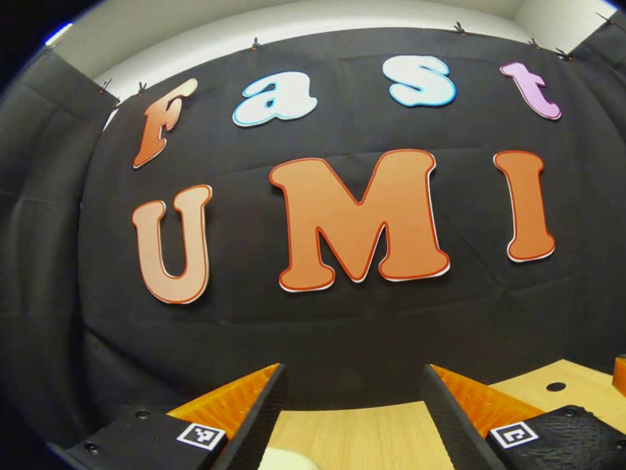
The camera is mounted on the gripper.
Would you say pixel x=508, y=141 or pixel x=228, y=125 is farther from the camera? -> Pixel x=228, y=125
Pixel x=228, y=125 is how far from pixel x=448, y=197? In cm, please. Roughly is fine. -> 60cm
Pixel x=452, y=87 — depth? In cm, please. Roughly is fine. -> 57cm
What depth would a depth sensor at the camera report for pixel x=431, y=54? In cm, please. Roughly is fine. -> 59cm
How far is pixel x=313, y=393 from me, looking through this camera? In cm, please. Roughly is fine. -> 58cm
Let me know whether pixel x=448, y=197 is farther from the camera than 100cm. (yes/no) -> No
